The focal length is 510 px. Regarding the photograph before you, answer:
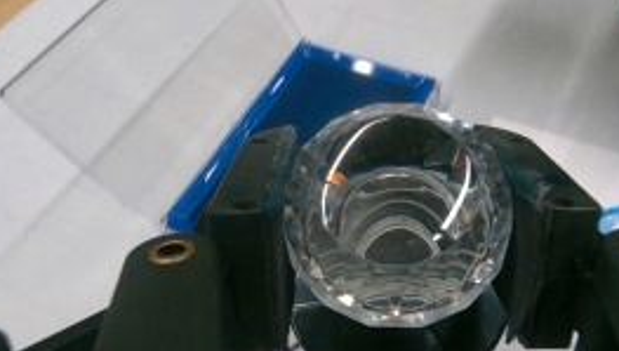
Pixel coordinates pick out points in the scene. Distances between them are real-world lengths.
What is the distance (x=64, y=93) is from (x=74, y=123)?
13mm

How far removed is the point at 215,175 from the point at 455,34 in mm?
169

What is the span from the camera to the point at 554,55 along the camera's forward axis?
286mm

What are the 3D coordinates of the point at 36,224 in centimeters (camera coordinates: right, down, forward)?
(-14.0, 2.6, 27.7)

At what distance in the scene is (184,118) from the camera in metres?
0.303

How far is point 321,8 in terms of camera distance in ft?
1.127

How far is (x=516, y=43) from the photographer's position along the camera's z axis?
29.7 cm

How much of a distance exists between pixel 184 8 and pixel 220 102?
0.063 metres

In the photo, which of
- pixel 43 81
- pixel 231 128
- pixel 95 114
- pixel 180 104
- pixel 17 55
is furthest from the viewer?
pixel 17 55

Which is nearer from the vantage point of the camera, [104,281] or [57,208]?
[104,281]

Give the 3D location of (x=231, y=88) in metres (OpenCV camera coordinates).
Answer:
(-0.045, -0.051, 0.310)

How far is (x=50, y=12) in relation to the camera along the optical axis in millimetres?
386

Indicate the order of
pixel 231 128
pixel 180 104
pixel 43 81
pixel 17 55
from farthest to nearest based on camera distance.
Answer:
pixel 17 55, pixel 180 104, pixel 231 128, pixel 43 81

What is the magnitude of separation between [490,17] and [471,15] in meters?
0.012

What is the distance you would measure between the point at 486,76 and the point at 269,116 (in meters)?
0.124

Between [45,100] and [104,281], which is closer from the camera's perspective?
[45,100]

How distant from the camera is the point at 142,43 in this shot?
0.797 feet

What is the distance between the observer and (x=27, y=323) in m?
0.244

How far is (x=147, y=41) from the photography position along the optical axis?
0.804 ft

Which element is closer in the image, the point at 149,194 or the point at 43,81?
the point at 43,81

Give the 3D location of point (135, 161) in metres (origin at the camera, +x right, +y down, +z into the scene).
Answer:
(-0.093, -0.007, 0.287)

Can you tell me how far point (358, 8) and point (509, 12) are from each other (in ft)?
0.313

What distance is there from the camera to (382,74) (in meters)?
0.280
